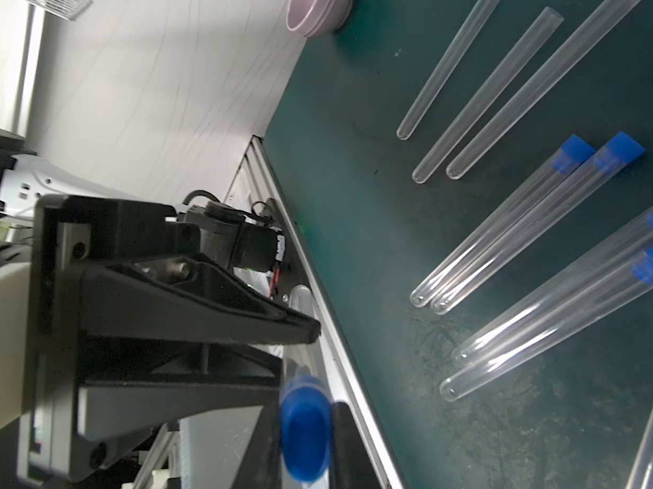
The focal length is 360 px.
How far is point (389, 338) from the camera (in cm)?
31.8
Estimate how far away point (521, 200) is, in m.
0.25
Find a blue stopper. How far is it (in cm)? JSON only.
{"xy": [304, 403], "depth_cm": 8.5}
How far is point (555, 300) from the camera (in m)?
0.21
